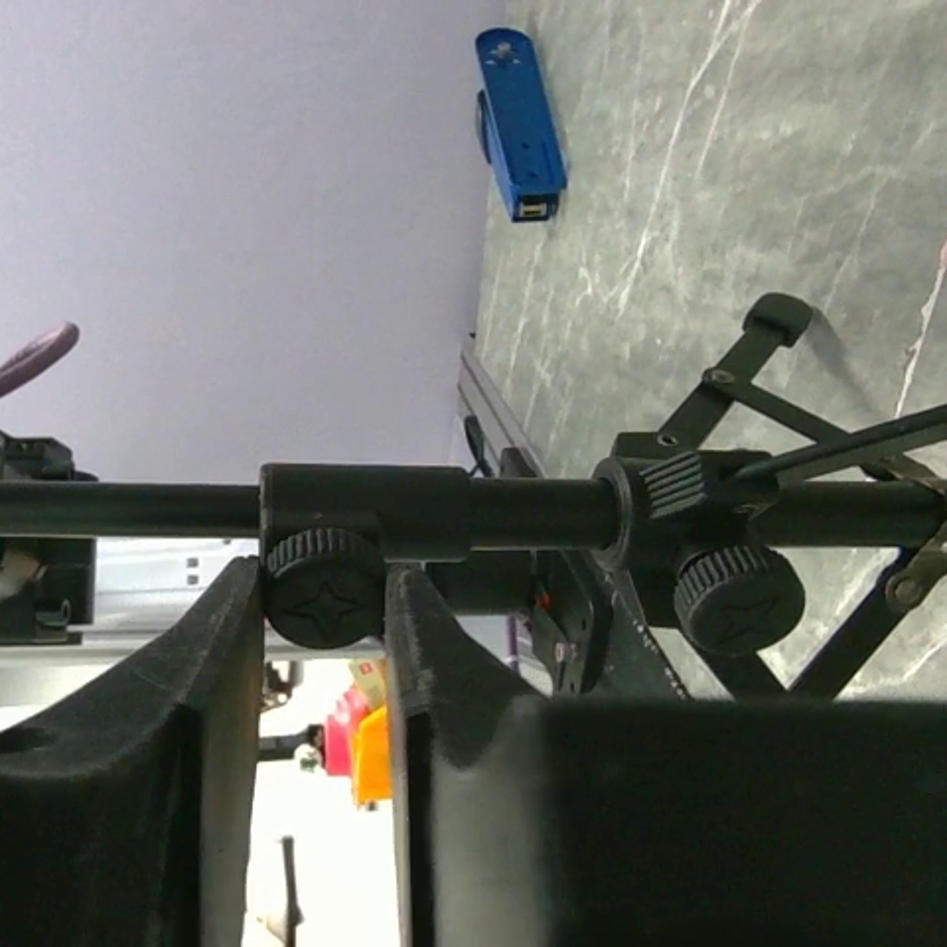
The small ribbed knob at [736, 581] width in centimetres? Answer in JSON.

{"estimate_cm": 2.2}

